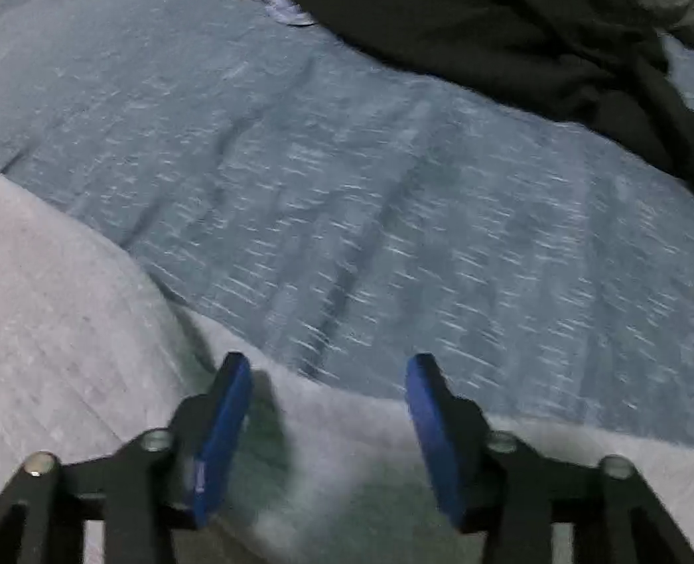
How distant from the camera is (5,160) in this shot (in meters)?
0.212

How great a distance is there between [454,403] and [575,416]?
0.278ft

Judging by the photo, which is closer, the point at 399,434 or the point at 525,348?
the point at 399,434

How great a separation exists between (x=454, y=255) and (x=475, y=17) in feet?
0.733

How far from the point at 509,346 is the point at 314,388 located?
8.2 cm

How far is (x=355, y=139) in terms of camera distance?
0.221 meters

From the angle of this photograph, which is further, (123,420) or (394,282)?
(394,282)

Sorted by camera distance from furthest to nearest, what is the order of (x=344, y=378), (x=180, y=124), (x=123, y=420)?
(x=180, y=124) > (x=344, y=378) > (x=123, y=420)

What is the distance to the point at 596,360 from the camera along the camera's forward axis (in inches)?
6.11

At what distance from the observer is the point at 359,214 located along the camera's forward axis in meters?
0.192

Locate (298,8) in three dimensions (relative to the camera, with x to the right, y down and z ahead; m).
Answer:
(-0.041, -0.243, 0.301)

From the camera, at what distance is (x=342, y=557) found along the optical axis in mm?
103

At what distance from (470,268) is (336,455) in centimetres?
10.1

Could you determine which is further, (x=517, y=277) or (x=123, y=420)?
(x=517, y=277)

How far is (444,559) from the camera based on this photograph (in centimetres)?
10.4

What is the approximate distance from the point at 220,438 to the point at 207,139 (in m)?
0.188

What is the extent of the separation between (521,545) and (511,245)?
0.509 ft

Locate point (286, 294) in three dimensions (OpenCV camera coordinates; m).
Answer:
(-0.025, 0.005, 0.169)

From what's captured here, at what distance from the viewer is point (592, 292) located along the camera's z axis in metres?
0.172

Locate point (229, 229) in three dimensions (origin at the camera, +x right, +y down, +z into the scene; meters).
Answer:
(-0.056, -0.025, 0.187)

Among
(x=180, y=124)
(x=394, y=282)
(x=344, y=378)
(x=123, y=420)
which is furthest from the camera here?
(x=180, y=124)

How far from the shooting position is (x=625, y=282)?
0.573ft

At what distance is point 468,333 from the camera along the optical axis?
16.3cm
